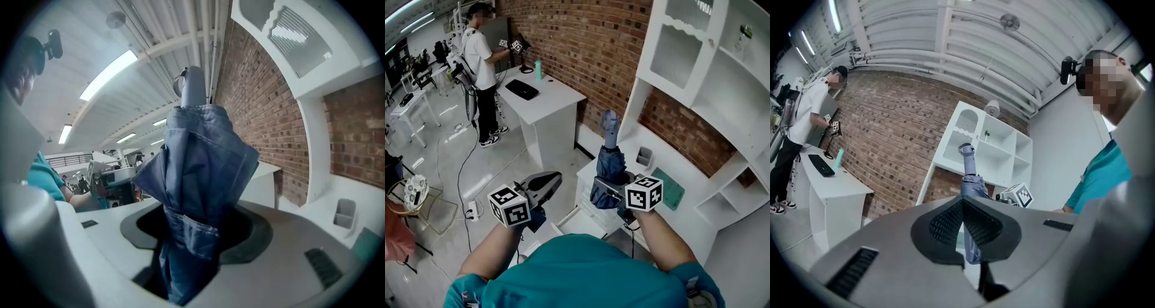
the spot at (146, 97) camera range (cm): 213
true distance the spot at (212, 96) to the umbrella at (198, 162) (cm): 291
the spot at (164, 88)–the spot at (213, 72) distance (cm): 135
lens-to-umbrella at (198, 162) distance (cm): 7
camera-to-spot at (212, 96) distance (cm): 238
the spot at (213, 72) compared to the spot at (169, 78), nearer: spot at (213, 72)
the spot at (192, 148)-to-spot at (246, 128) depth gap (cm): 128
